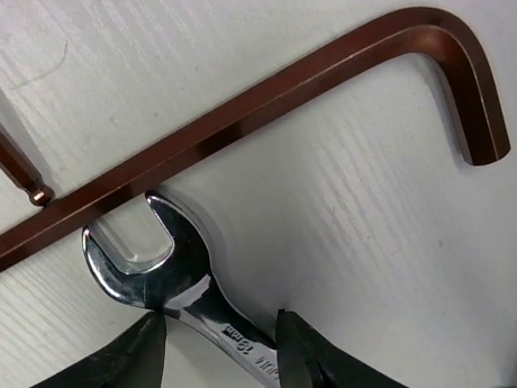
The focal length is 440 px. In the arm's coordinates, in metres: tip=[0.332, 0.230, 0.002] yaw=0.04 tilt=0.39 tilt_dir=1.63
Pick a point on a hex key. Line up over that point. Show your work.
Hex key: pixel (200, 142)
Spot straight below the gripper: (218, 320)
Offset right in the image ≈ -0.004 m
Offset up in the image ≈ 0.061 m
Image right, in the arm's axes = (cos(yaw), sin(yaw)) = (cos(0.04), sin(0.04)) = (0.999, 0.040)
Image up, in the arm's axes = (-sin(yaw), cos(yaw)) = (-0.040, 0.999)
Move = offset right × image right + offset up × image up = -0.004 × (0.999, 0.040) + 0.061 × (-0.040, 0.999) = (-0.006, 0.061) m
New position = tip + move = (0.332, 0.230) + (-0.006, 0.061) = (0.326, 0.291) m
Distance to move = √((-0.006)² + 0.061²) = 0.061 m
Already lined up (within 0.02 m)? 0.061 ≥ 0.02, so no
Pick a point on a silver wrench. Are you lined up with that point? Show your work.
Silver wrench: pixel (157, 277)
Spot straight below the gripper: (218, 320)
Offset right in the image ≈ -0.018 m
Offset up in the image ≈ 0.020 m
Image right, in the arm's axes = (cos(yaw), sin(yaw)) = (cos(0.04), sin(0.04)) = (0.999, 0.040)
Image up, in the arm's axes = (-sin(yaw), cos(yaw)) = (-0.040, 0.999)
Move = offset right × image right + offset up × image up = -0.018 × (0.999, 0.040) + 0.020 × (-0.040, 0.999) = (-0.019, 0.019) m
New position = tip + move = (0.332, 0.230) + (-0.019, 0.019) = (0.313, 0.249) m
Distance to move = √((-0.019)² + 0.019²) = 0.027 m
Lined up (within 0.02 m)? 0.027 ≥ 0.02, so no
